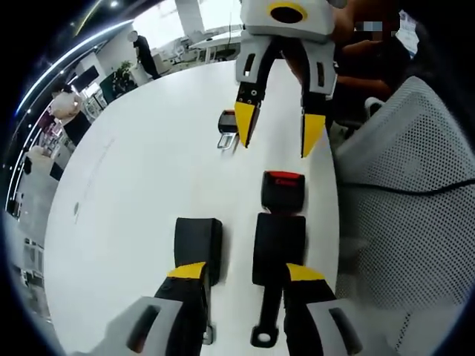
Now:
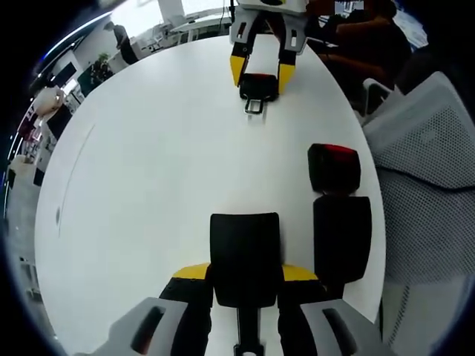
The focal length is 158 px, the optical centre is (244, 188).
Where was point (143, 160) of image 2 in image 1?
[148, 172]
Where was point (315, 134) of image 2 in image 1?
[279, 160]
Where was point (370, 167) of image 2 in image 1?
[332, 191]
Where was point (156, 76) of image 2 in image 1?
[168, 99]
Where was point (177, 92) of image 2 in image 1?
[180, 118]
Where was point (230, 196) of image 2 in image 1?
[199, 205]
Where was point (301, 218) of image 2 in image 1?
[248, 228]
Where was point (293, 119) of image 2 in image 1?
[263, 147]
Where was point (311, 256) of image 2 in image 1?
[251, 260]
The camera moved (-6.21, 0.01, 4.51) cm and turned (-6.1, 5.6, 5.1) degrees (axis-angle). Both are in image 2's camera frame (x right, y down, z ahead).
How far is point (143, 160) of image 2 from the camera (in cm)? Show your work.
In image 1: (148, 172)
Lens distortion: too large to triangulate
Depth ≈ 17.1 cm
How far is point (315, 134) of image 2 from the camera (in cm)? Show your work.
In image 1: (279, 160)
Lens distortion: too large to triangulate
Depth ≈ 16.8 cm
